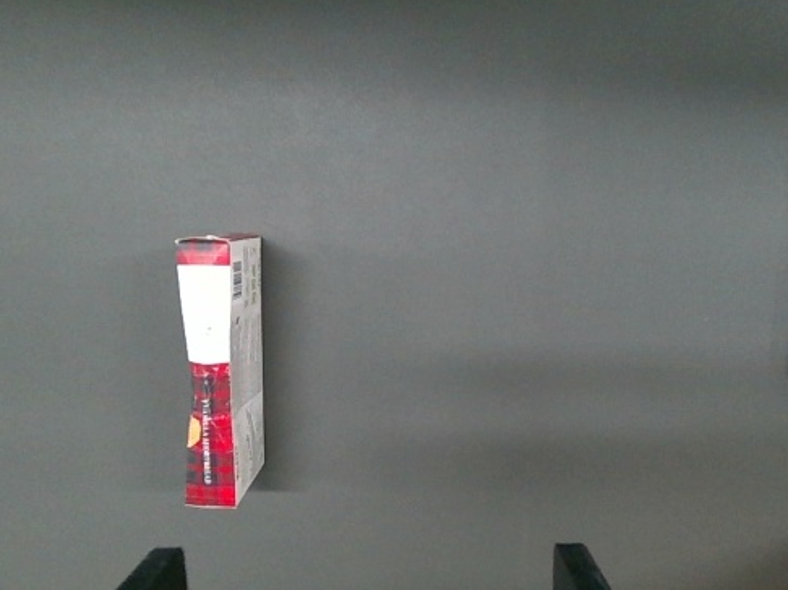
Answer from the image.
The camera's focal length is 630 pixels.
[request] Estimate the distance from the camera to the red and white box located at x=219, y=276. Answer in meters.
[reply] 0.428 meters
